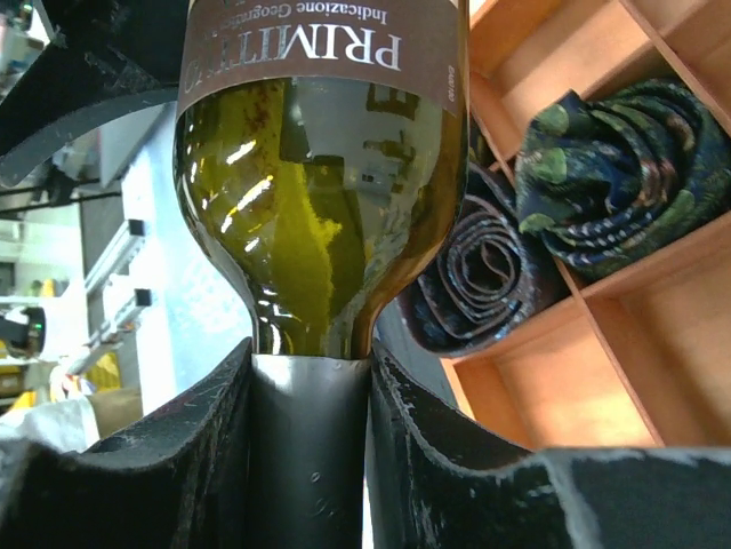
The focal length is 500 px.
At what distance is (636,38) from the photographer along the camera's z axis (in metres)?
0.27

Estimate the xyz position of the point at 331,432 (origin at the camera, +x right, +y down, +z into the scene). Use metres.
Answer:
(-0.006, 0.025, 0.079)

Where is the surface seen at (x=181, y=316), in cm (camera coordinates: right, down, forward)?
(-25.5, 5.7, 66.1)

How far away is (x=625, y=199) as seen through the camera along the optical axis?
215mm

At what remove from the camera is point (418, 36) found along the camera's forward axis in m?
0.11

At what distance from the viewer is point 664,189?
0.21 metres

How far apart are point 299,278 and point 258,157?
1.04 inches

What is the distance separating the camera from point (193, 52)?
11.2cm

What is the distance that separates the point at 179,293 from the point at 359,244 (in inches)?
24.46

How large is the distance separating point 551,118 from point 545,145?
0.049 feet

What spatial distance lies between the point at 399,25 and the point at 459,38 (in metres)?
0.02

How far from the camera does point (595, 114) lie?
0.736 feet

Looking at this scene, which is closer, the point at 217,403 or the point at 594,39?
the point at 217,403

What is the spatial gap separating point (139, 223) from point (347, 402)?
30.62 inches

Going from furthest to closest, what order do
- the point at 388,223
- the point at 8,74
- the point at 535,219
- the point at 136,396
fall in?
the point at 8,74, the point at 136,396, the point at 535,219, the point at 388,223

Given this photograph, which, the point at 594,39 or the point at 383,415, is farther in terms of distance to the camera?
the point at 594,39

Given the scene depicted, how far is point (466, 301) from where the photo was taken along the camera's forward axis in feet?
0.98

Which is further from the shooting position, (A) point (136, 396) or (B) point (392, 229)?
(A) point (136, 396)

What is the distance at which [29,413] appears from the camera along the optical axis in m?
0.88

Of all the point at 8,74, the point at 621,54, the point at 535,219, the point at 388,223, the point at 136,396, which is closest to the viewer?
the point at 388,223

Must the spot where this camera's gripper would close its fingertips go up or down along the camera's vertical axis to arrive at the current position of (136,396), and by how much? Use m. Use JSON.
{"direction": "down", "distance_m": 0.229}

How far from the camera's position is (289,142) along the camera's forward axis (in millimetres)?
100

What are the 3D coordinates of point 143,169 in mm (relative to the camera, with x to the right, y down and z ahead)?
(-369, -174, 792)

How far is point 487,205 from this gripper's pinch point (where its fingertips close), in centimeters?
14.8

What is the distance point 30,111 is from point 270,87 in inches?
3.81

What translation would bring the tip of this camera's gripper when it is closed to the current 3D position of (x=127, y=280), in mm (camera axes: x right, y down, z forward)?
(-396, -11, 675)

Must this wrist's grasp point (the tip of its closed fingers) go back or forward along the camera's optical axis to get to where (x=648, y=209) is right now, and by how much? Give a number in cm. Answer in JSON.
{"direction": "forward", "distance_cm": 6.2}
